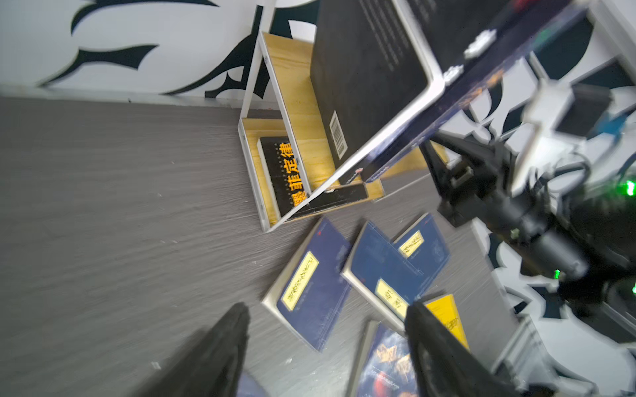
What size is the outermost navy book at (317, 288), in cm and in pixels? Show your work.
Physical span ≈ 19.0 cm
Endpoints: (289, 328), (350, 244)
Span in the image = √((350 − 289)² + (328 − 244)²) = 104 px
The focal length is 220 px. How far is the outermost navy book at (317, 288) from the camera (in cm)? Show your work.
Depth = focal length × physical span / span in the image = 220 × 19.0 / 104 = 40.2 cm
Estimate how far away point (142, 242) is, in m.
0.314
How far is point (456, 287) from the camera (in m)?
0.605
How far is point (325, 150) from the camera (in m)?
0.260
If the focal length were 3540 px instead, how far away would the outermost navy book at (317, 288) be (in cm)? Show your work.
Depth = focal length × physical span / span in the image = 3540 × 19.0 / 104 = 646.7 cm
